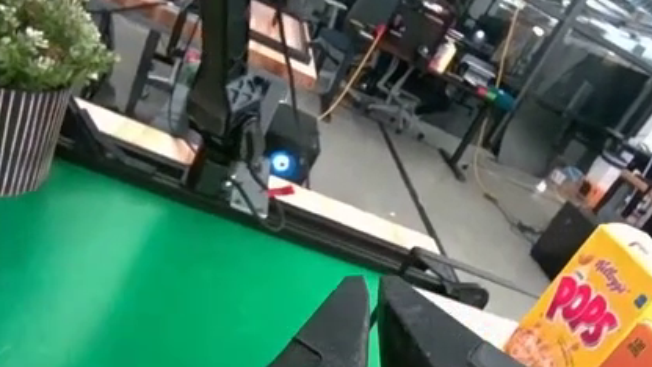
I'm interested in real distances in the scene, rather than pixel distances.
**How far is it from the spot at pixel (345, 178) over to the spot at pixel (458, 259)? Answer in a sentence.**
I get 0.88 m.

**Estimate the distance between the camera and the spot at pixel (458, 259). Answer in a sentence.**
I'd estimate 3.00 m.

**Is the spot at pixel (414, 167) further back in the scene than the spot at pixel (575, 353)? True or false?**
True

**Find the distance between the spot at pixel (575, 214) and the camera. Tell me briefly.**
About 3.53 m.

